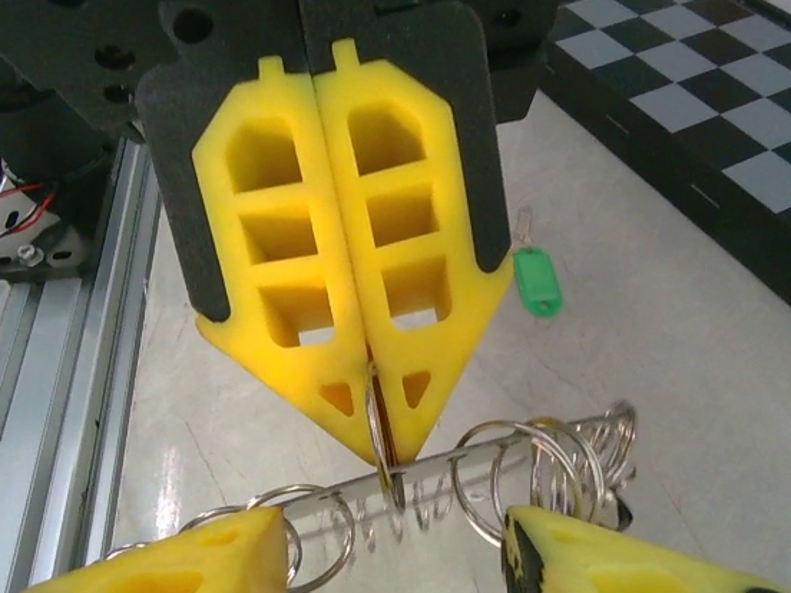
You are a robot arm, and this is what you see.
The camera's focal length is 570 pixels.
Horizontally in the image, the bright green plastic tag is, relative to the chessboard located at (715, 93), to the left.
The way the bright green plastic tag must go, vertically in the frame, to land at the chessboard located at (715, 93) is up.
